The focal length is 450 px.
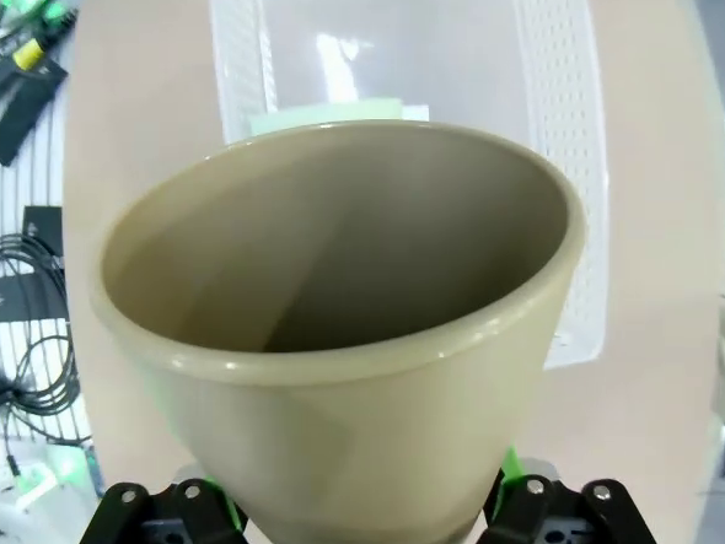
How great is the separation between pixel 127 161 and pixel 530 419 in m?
0.385

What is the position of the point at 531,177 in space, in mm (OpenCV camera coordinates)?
(37, -21, 91)

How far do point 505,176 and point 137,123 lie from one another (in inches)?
12.50

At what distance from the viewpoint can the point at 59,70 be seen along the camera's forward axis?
0.433 metres

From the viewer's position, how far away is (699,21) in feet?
3.844

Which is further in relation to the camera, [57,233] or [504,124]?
[57,233]

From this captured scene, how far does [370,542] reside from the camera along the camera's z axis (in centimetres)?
8.4

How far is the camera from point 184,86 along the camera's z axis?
31.2 centimetres

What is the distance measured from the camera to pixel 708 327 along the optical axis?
0.333 meters

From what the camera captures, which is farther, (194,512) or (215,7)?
(215,7)

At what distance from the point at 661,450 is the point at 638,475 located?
0.113 feet

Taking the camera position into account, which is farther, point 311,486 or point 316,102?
point 316,102

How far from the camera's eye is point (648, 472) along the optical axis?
339 mm

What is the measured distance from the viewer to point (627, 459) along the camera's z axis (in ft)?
1.106

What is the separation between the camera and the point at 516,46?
1.033 feet

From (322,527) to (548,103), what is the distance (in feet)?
1.120

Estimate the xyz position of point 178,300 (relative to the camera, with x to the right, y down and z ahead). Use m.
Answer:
(-0.046, 0.007, 0.106)

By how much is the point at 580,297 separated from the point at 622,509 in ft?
0.699

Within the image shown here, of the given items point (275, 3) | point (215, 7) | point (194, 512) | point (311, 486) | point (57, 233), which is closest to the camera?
point (311, 486)

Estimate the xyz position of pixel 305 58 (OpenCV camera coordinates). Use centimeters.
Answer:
(-4.4, -16.4, 31.3)

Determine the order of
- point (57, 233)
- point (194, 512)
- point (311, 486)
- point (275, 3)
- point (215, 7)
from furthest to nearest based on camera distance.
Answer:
1. point (57, 233)
2. point (275, 3)
3. point (215, 7)
4. point (194, 512)
5. point (311, 486)

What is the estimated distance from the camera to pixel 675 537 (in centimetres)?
34.7

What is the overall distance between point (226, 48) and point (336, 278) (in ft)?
0.505
